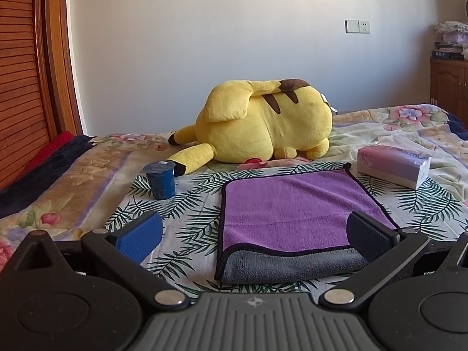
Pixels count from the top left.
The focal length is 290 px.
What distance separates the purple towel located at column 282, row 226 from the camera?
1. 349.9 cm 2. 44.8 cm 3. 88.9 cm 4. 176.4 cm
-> 2. 44.8 cm
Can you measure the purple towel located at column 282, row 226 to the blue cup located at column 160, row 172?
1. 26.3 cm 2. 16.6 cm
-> 1. 26.3 cm
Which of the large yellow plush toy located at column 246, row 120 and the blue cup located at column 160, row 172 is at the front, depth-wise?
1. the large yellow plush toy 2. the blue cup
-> 2. the blue cup
